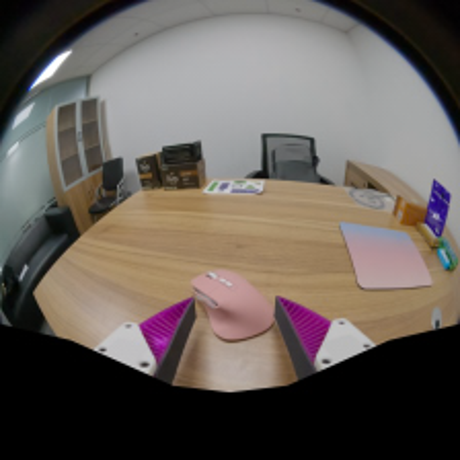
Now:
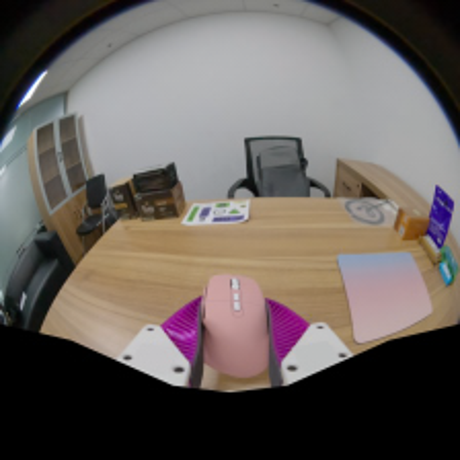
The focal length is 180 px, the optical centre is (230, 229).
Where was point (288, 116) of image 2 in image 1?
[304, 117]
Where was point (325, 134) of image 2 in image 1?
[338, 137]
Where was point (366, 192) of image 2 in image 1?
[371, 187]
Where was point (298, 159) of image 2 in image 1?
[311, 156]
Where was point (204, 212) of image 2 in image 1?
[223, 186]
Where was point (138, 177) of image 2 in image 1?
[166, 150]
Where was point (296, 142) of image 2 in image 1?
[310, 141]
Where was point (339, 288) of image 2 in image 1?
[342, 244]
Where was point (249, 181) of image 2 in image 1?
[263, 173]
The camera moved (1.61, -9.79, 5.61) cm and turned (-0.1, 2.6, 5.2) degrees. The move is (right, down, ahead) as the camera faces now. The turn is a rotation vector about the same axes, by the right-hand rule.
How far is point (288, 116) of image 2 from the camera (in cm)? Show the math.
In image 1: (304, 117)
Lens distortion: too large to triangulate
Estimated depth ≈ 130.1 cm
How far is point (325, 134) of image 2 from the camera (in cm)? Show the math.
In image 1: (338, 137)
Lens distortion: too large to triangulate
Estimated depth ≈ 132.3 cm
